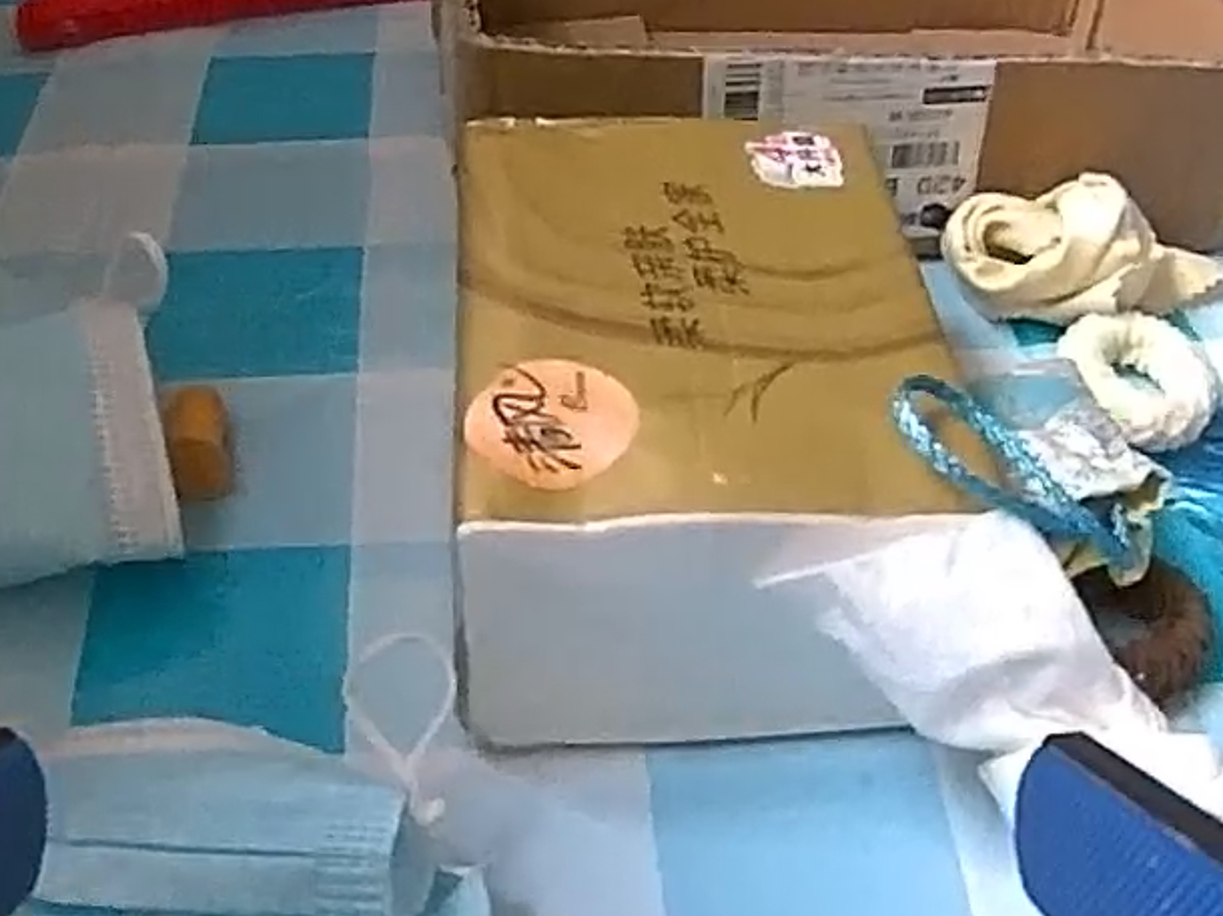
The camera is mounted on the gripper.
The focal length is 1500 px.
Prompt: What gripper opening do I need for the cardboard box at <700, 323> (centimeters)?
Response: around 7.4 centimeters

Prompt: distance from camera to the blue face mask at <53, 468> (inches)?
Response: around 11.4 inches

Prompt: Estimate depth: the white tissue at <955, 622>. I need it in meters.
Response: around 0.230 meters

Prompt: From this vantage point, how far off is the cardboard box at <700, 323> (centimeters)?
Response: around 27.3 centimeters

